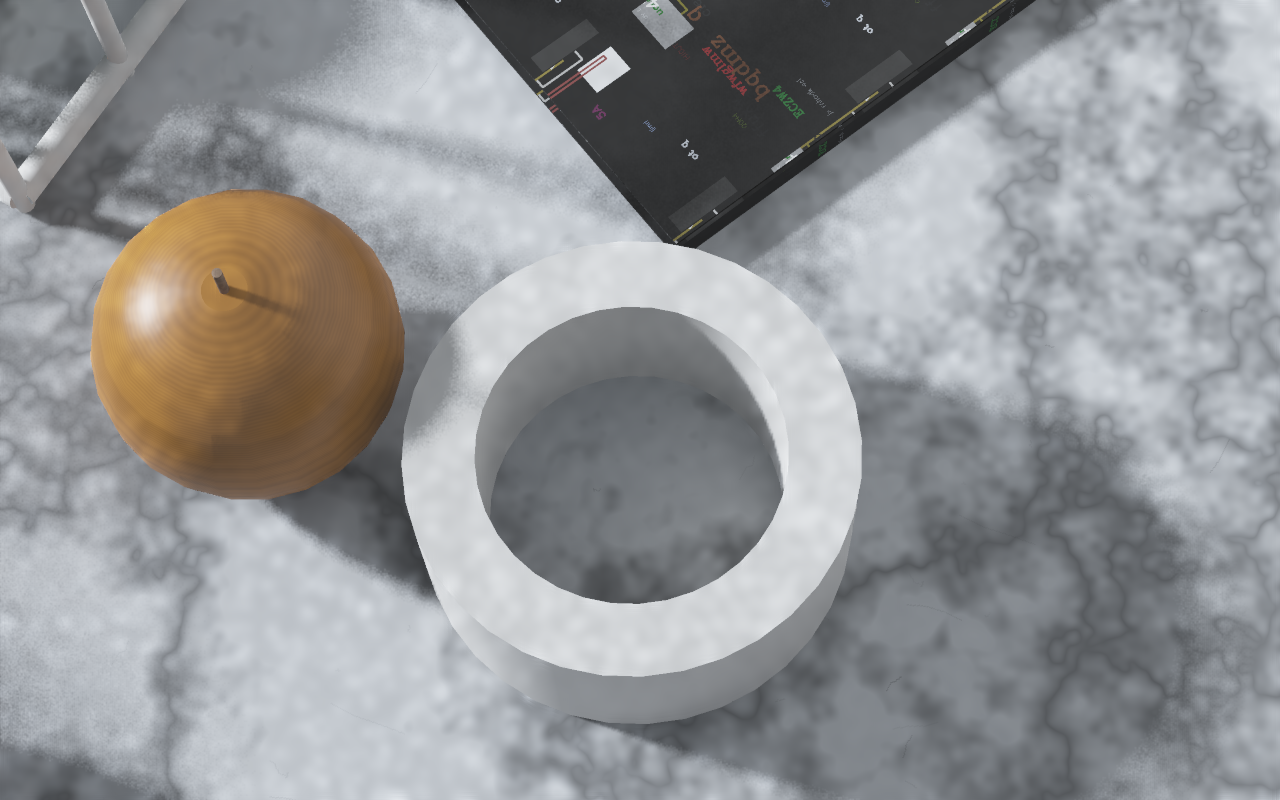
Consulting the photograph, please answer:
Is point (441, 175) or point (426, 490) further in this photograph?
point (441, 175)

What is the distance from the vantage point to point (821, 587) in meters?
0.634

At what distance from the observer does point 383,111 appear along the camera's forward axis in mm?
726

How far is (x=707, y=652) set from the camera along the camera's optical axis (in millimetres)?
622

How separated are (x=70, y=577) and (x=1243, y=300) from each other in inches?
12.41

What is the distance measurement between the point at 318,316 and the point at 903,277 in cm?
16.4

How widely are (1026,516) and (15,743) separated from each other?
0.864ft

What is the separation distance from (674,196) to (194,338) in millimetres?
143

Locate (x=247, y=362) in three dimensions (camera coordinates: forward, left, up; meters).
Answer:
(0.628, 0.093, 0.009)

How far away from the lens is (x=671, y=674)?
62.2cm

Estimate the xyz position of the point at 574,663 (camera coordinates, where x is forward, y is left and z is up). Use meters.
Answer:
(0.622, 0.015, -0.062)

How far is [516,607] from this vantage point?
0.627m

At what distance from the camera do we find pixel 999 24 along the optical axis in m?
0.729

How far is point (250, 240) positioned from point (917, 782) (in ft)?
0.694

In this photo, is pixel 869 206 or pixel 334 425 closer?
pixel 334 425

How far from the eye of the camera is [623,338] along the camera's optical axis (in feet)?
2.205

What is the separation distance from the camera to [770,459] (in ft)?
2.259

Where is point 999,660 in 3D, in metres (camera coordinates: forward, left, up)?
(0.668, -0.091, -0.066)

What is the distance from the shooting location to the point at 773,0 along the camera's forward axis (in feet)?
2.377

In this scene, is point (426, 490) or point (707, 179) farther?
point (707, 179)

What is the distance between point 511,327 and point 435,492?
1.81 inches
